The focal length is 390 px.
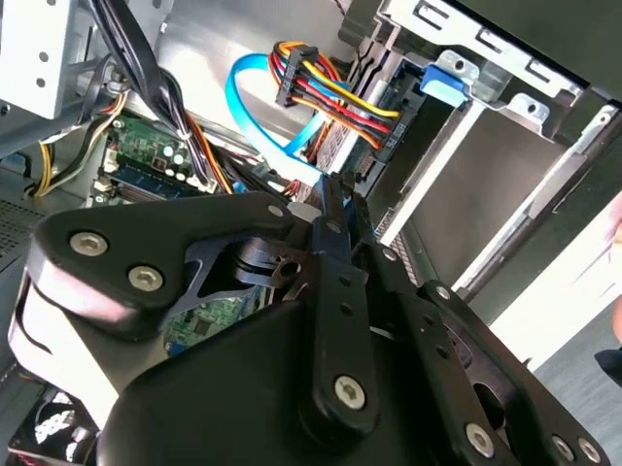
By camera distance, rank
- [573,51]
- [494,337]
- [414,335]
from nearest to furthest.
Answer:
1. [414,335]
2. [494,337]
3. [573,51]

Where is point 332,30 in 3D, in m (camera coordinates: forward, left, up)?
(0.280, -0.017, 0.146)

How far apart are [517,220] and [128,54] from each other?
0.639 ft

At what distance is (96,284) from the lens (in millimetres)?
65

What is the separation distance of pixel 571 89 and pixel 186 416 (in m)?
0.16

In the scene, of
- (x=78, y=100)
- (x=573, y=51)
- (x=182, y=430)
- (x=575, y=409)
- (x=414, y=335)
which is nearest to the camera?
(x=182, y=430)

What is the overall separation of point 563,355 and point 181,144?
1880 millimetres

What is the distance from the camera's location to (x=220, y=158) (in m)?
0.26

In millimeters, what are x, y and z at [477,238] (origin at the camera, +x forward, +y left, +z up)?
(222, -97, -4)

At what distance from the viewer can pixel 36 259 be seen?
0.218 feet

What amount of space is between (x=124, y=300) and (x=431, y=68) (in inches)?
5.38

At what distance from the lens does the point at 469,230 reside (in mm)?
232

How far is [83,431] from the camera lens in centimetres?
31.5

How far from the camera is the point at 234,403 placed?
6.1cm

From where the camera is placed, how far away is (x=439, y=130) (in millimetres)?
165

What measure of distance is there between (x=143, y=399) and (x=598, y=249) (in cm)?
44.0

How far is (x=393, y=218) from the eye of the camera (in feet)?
0.60

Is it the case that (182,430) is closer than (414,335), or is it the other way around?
(182,430)

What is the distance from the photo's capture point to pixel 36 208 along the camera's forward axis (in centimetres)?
30.9

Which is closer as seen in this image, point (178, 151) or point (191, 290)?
point (191, 290)

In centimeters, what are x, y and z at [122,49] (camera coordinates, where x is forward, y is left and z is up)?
(19.3, 9.5, 9.2)

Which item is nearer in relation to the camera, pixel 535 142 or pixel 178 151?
pixel 535 142
